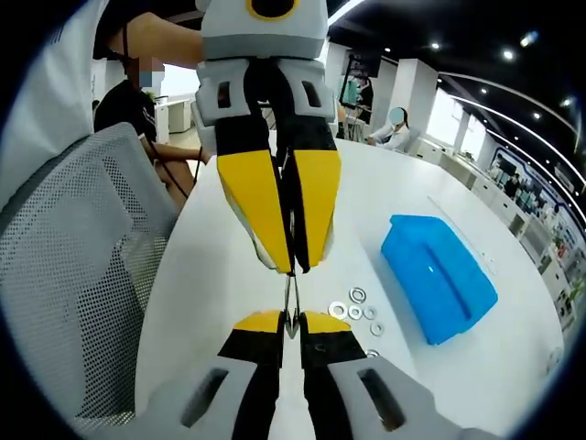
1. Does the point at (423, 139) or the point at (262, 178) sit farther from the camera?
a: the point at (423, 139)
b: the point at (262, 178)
a
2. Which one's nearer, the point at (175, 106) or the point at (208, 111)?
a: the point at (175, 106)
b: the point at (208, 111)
b
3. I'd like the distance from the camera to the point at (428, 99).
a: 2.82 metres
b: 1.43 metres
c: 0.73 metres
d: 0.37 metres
a
